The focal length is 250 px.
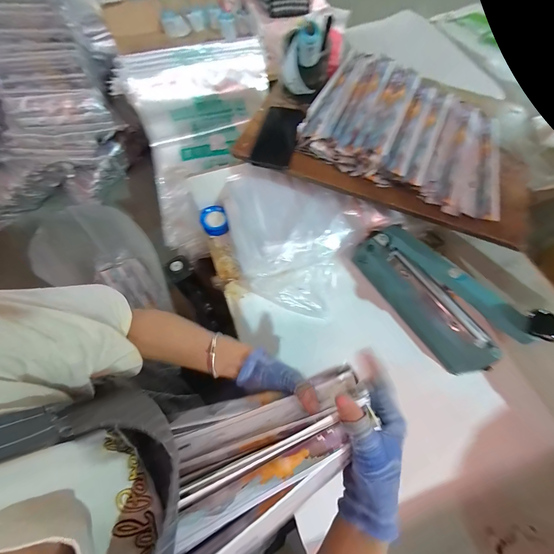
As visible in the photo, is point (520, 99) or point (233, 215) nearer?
point (233, 215)

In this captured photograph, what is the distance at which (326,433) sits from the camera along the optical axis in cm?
24.2

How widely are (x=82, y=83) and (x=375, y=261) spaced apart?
1.14 meters

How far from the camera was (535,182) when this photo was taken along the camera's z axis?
1.14 meters

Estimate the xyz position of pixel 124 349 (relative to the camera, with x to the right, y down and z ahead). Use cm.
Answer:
(-16.7, 7.9, 27.3)

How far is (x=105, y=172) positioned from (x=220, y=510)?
51.44 inches

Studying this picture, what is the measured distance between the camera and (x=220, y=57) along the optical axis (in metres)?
0.80

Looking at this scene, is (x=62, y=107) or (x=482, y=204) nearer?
(x=482, y=204)

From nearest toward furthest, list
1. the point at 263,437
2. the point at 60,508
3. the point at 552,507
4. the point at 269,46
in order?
the point at 60,508
the point at 263,437
the point at 552,507
the point at 269,46

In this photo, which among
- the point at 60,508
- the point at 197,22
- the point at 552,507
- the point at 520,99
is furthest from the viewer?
the point at 520,99

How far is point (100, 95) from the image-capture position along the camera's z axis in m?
0.89

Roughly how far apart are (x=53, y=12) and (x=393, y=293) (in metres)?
1.46

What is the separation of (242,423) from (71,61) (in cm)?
133.0

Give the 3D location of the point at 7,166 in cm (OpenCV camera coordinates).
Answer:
(-107.5, -44.2, 98.9)

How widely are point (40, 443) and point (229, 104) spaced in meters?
1.02

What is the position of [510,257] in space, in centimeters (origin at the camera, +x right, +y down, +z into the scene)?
(41.8, -3.5, 44.4)

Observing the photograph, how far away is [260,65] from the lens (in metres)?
0.87

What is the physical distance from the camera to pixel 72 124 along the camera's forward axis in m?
0.91

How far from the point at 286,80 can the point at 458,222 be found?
0.41 m

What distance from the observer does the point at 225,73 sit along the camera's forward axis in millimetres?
816

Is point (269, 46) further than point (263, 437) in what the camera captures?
Yes

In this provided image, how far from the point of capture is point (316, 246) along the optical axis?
48.3 cm

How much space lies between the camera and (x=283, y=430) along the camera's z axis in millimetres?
252
